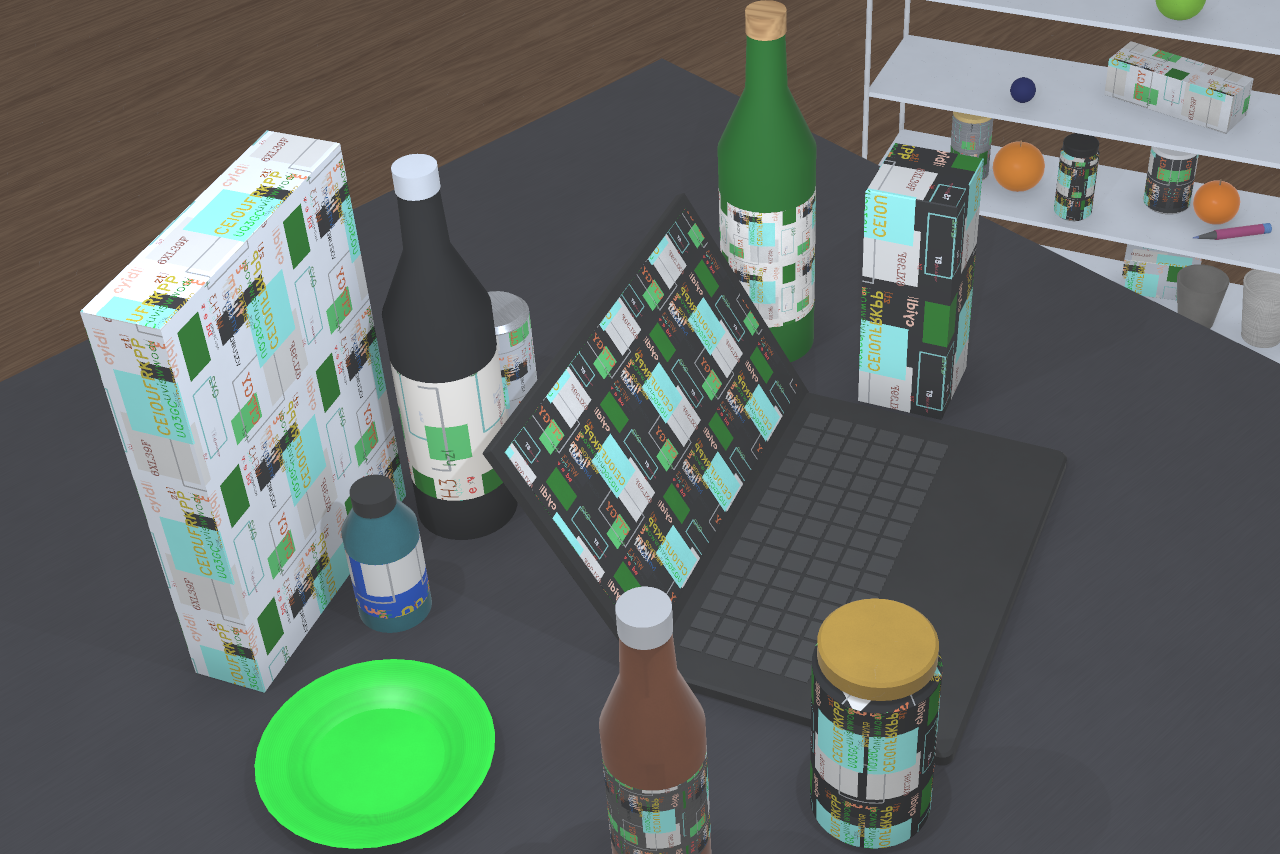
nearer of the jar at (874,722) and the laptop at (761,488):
the jar
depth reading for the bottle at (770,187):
4.4 ft
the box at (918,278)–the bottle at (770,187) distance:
0.4 ft
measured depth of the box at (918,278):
4.3 ft
